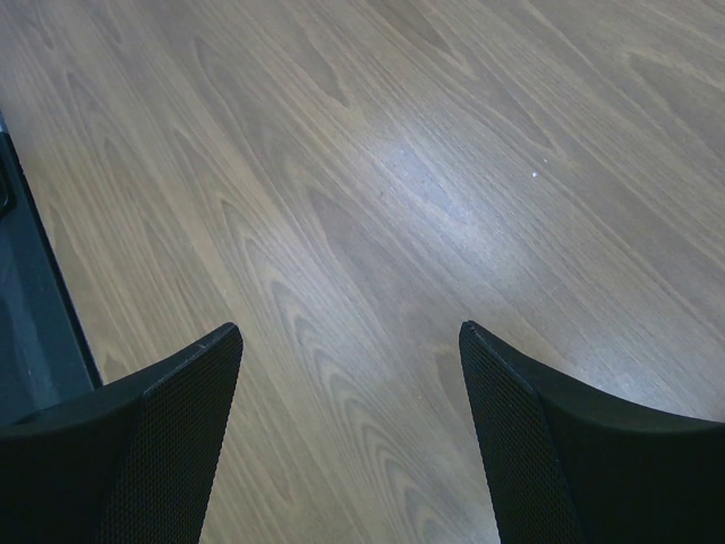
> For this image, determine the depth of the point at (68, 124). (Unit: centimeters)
Maybe 47.7 centimeters.
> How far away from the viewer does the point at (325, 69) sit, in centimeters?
Around 36.2 centimeters.
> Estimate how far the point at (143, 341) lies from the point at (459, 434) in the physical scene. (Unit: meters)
It's about 0.275 meters.
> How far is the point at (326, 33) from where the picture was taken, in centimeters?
About 36.8 centimeters from the camera.
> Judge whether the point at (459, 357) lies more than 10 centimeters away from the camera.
yes
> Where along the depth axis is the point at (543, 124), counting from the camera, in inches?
It's about 11.4 inches away.
